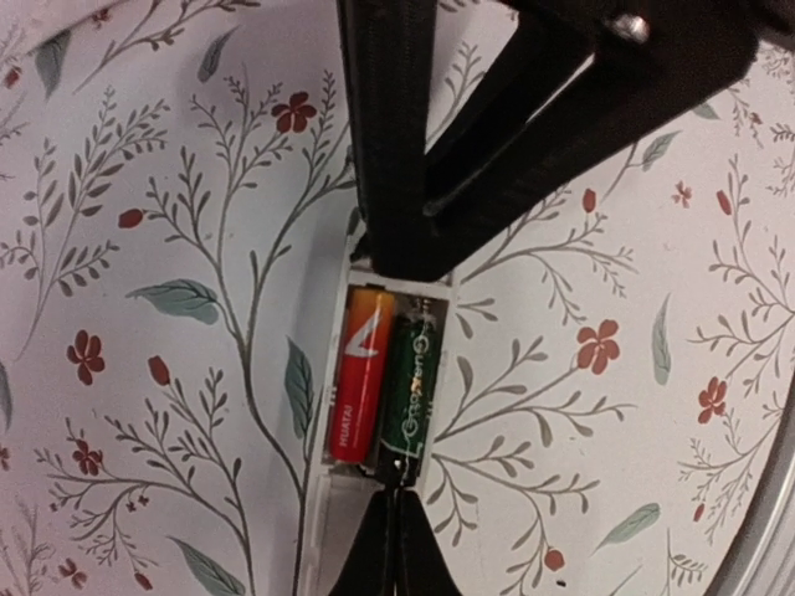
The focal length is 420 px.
A gripper closing on the green battery needs an opening of about 1 cm.
From the look of it, the green battery is 9 cm from the camera.
